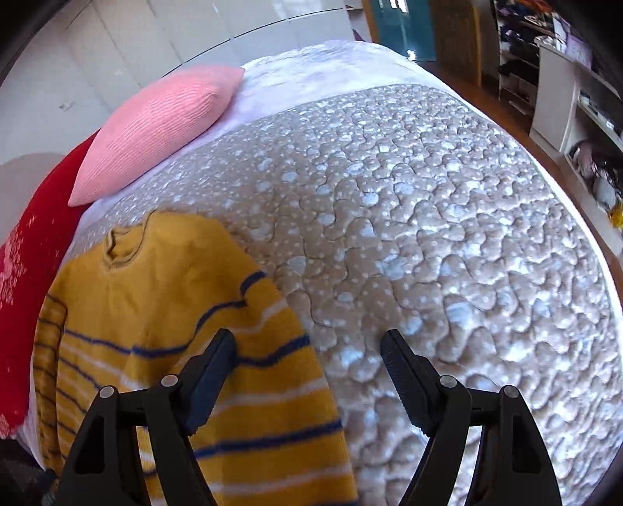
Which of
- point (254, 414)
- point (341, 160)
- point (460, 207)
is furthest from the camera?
point (341, 160)

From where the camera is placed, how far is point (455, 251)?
4.74 inches

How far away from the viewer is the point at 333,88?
0.964 feet

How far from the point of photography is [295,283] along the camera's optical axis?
14.4cm

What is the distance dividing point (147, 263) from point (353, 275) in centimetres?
16.7

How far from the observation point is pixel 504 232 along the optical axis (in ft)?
0.38

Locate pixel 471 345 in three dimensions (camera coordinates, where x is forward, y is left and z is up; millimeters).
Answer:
(94, -79, -38)

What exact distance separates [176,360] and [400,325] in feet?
0.46

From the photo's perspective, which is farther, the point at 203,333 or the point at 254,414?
the point at 203,333

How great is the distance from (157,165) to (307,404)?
17.30 inches

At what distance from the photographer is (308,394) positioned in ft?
0.34

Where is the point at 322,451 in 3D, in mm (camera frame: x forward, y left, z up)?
(87, -6, -85)

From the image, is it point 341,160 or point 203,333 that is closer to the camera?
point 203,333

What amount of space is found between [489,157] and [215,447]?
0.929 ft

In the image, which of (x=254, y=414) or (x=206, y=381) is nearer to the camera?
(x=206, y=381)

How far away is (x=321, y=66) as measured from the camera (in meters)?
0.41

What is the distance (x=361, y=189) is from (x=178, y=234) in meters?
0.15

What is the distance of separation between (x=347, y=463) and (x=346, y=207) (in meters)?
0.15

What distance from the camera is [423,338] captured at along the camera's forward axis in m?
0.11

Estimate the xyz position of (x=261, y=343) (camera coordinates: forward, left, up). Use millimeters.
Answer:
(124, 26, -41)

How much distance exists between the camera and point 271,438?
0.09 meters

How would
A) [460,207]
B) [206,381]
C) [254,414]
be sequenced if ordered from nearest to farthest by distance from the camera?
[206,381] → [254,414] → [460,207]

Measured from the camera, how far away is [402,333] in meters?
0.11
